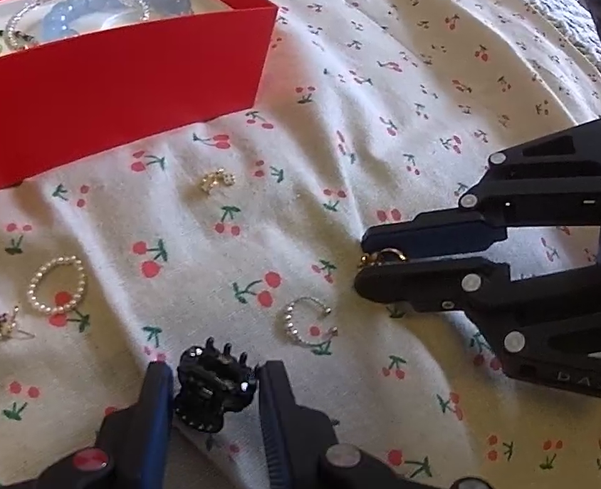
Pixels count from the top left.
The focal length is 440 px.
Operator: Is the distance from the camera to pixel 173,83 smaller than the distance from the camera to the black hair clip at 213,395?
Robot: No.
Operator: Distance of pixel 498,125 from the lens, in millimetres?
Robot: 273
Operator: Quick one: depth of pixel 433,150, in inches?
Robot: 9.0
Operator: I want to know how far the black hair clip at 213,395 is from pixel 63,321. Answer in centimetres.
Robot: 5.5
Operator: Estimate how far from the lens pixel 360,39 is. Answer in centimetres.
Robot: 28.3
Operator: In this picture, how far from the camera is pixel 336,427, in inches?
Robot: 5.1
